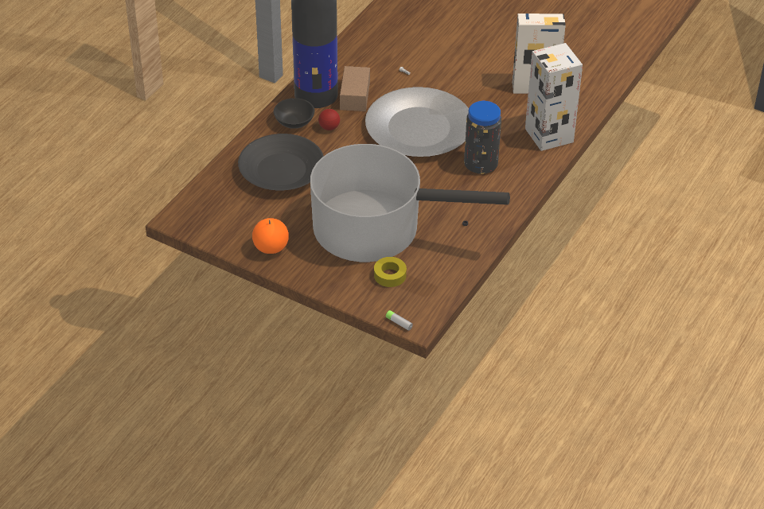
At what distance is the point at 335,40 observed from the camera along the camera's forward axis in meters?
3.275

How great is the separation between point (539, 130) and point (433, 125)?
21.7cm

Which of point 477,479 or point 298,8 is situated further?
point 477,479

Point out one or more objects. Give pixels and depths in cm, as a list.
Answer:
- battery (399, 320): 292.4 cm

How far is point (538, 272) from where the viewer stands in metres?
4.141

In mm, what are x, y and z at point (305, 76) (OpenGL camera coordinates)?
(-152, 352, -3307)

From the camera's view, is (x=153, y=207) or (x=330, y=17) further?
(x=153, y=207)

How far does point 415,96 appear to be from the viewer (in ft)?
11.050

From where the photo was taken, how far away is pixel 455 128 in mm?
3304

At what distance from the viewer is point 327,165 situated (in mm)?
3098

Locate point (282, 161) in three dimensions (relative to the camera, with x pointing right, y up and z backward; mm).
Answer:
(-193, 180, -3235)

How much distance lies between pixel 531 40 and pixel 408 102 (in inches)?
10.82

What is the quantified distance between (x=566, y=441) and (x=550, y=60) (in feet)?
3.259

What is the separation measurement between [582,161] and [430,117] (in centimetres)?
118.8

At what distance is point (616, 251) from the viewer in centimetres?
419.6

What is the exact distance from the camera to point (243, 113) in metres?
4.570

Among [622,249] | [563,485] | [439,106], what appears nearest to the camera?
[439,106]

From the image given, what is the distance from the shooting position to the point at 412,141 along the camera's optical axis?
328.2 centimetres
